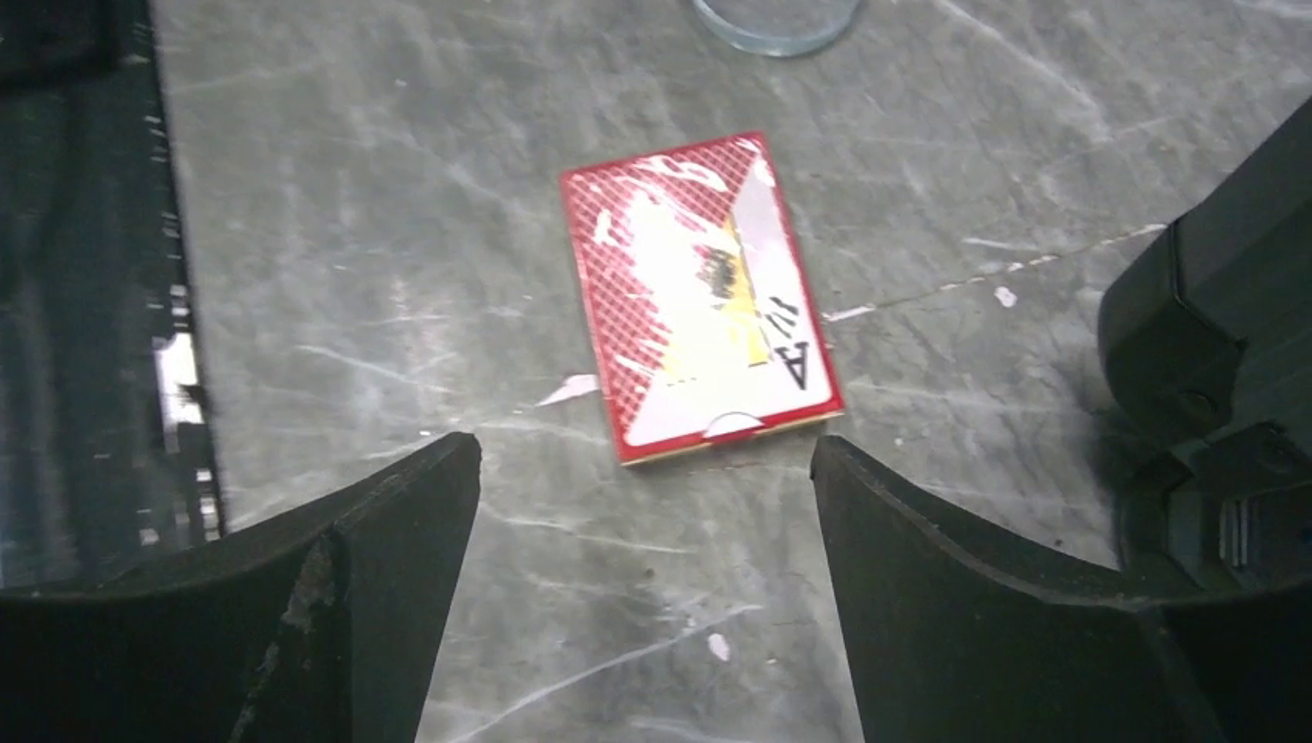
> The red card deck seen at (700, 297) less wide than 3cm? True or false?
false
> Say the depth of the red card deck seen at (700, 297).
Roughly 0.195m.
